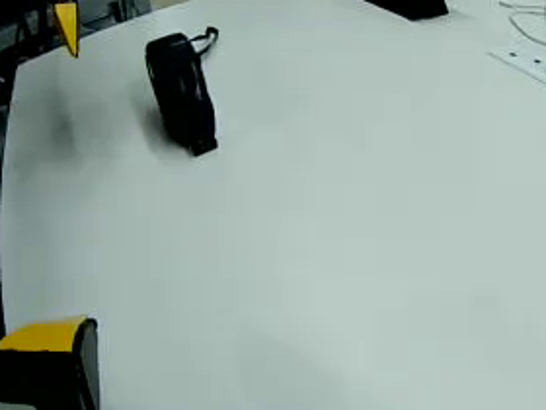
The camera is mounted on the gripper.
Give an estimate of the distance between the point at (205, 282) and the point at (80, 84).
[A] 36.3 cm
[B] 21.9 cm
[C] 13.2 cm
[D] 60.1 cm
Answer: [A]
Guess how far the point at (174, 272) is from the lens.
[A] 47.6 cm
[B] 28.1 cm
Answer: [B]
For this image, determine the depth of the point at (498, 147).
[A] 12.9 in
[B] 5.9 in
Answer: [A]
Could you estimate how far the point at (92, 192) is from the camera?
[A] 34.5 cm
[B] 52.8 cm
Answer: [A]
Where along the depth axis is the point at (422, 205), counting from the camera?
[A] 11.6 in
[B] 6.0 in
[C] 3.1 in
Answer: [A]
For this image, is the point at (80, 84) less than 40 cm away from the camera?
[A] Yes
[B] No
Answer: [B]
